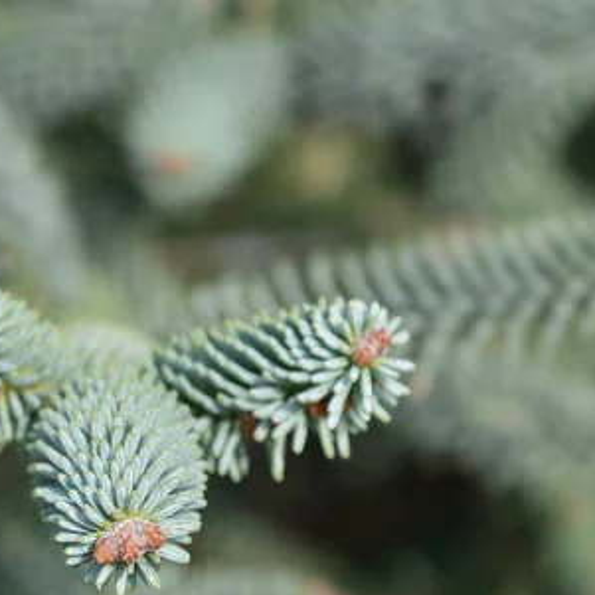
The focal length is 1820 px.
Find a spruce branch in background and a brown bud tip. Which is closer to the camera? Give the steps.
Spruce branch in background: pixel (208, 117), depth ≈ 35.6 cm
Brown bud tip: pixel (127, 542), depth ≈ 22.9 cm
Comparison: 22.9 < 35.6
Closer: brown bud tip
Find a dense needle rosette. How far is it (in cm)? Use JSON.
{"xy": [289, 380], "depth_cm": 24.7}
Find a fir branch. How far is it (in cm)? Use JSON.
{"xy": [469, 283], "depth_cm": 29.4}
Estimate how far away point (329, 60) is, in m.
0.387
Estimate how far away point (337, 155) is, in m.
0.475
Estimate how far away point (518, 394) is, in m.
0.395
